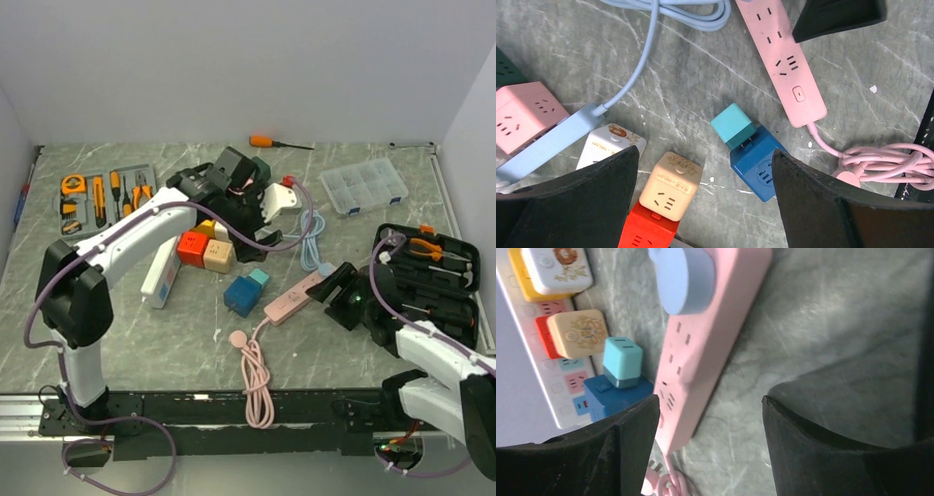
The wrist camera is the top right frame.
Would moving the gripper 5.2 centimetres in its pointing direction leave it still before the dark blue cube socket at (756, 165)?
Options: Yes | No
No
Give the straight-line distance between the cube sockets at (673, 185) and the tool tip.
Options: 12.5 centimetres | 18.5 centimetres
12.5 centimetres
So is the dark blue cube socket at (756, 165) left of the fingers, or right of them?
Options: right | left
right
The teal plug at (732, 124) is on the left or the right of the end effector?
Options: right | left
right
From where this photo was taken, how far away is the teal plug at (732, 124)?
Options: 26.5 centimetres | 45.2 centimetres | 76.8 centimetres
26.5 centimetres
